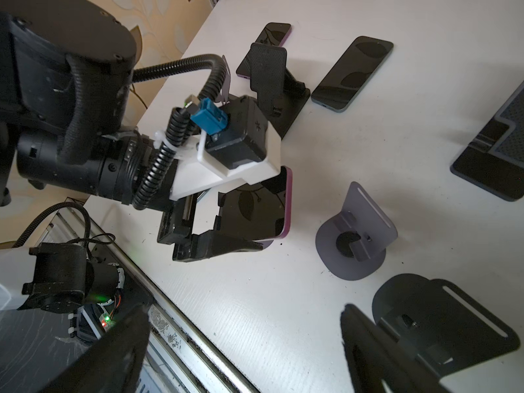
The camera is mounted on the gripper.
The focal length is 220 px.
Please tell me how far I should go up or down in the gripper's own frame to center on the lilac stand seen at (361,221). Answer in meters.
It's 0.043 m down.
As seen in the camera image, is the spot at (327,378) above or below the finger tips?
The spot at (327,378) appears below the finger tips in the camera image.
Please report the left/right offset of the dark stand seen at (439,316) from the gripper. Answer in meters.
About 0.165 m to the right, I think.
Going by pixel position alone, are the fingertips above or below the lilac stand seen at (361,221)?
In the picture, the fingertips are below the lilac stand seen at (361,221).
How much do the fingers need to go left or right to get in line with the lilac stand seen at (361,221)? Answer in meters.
0.125 m to the right.
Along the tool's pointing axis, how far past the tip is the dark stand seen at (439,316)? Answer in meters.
Looks like 0.061 m.
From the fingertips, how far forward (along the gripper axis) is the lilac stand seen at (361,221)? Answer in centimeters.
13.5 cm more.
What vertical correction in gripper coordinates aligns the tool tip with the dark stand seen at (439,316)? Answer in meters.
You'd move 0.082 m down.
